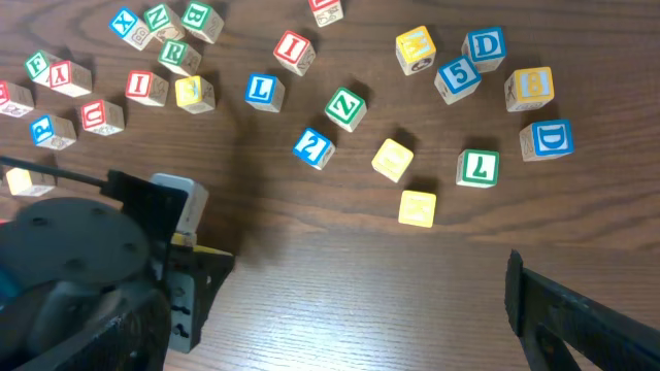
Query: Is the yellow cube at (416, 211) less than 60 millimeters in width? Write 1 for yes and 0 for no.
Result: 1
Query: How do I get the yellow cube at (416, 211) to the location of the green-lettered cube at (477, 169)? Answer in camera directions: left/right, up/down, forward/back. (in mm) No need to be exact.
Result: 54 millimeters right, 38 millimeters up, 6 millimeters back
